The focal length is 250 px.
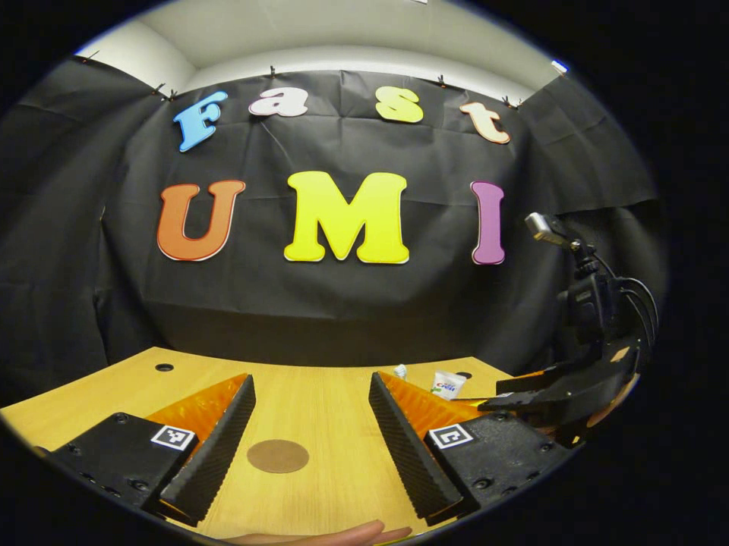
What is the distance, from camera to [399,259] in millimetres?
660

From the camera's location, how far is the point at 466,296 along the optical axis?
69.6 centimetres

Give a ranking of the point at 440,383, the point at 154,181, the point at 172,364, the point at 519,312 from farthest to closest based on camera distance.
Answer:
the point at 519,312
the point at 154,181
the point at 172,364
the point at 440,383

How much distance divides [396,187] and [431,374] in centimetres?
59.8

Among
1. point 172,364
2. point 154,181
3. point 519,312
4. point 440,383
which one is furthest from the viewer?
point 519,312

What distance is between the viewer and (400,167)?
679 millimetres

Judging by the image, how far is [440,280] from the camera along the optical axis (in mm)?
676

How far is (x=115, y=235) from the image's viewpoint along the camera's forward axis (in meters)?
0.417

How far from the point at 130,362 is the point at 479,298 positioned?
102.0 centimetres

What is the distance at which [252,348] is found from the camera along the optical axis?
57.1cm

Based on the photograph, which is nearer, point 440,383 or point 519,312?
point 440,383

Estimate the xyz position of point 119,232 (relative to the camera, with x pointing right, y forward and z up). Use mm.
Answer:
(-701, 425, 148)

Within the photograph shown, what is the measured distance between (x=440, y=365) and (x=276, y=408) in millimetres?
479

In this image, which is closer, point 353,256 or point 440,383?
point 440,383

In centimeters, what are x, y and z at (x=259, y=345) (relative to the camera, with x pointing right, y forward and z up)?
(-27.4, 57.6, -22.2)

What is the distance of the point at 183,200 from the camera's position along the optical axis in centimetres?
53.8

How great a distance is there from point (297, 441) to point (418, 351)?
46.7cm

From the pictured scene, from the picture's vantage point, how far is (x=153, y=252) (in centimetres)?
50.4

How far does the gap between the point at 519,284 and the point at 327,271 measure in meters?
0.657

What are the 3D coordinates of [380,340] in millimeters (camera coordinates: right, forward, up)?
(50, 648, -209)

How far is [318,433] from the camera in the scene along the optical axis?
31.3 cm

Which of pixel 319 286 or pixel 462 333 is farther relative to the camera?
pixel 462 333

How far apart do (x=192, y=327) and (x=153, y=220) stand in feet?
1.303
